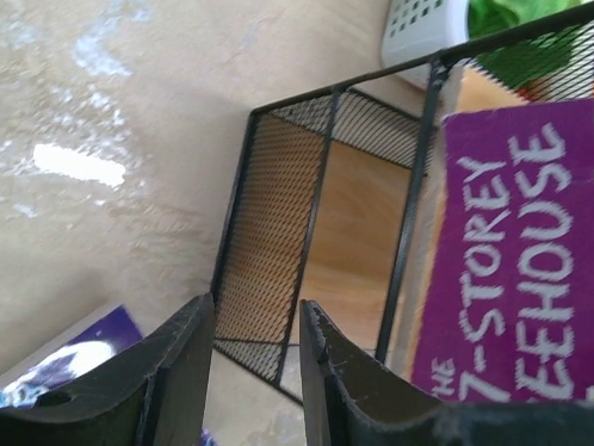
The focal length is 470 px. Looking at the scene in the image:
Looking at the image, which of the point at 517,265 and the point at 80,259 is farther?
the point at 80,259

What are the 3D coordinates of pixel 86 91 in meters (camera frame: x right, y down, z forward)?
(-0.119, -0.074, 0.257)

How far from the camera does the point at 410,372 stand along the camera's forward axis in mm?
180

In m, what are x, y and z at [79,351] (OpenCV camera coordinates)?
(-0.110, 0.065, 0.229)

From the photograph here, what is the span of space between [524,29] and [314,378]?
0.14 meters

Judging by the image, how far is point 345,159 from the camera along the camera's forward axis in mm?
348

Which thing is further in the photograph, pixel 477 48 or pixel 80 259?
pixel 80 259

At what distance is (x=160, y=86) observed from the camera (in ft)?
0.92

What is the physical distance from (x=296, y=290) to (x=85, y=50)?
177 millimetres

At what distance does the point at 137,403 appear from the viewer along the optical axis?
0.07m

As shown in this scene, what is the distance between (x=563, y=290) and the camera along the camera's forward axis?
0.14 metres

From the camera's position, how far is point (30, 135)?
9.58 inches

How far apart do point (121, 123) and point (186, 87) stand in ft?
0.16

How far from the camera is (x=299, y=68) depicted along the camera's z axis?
33.6cm

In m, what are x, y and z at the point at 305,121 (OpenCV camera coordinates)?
(0.005, -0.063, 0.287)

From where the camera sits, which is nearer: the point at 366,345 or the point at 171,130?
the point at 171,130

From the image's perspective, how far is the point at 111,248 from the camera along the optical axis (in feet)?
0.89

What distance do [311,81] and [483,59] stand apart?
0.17 meters

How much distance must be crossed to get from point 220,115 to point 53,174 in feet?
0.36

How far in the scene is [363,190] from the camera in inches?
14.18

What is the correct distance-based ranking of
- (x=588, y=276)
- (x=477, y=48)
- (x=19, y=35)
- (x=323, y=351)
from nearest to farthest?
(x=323, y=351) < (x=588, y=276) < (x=477, y=48) < (x=19, y=35)

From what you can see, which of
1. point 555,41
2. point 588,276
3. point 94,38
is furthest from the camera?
point 555,41

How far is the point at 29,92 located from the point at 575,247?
259mm
